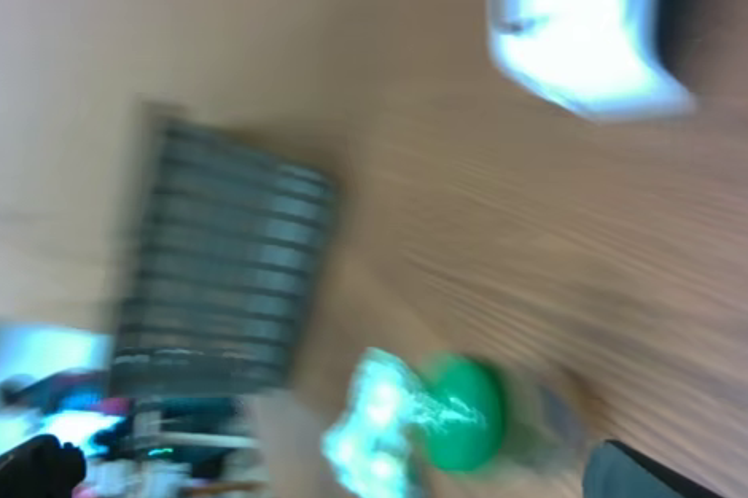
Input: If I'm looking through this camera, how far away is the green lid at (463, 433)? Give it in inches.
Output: 10.6 in
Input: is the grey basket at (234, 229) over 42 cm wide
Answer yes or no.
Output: no
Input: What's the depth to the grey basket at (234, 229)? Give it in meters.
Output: 0.674 m
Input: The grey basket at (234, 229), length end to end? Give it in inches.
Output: 13.7 in
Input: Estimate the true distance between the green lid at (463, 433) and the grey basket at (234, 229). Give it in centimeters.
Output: 47.4 cm
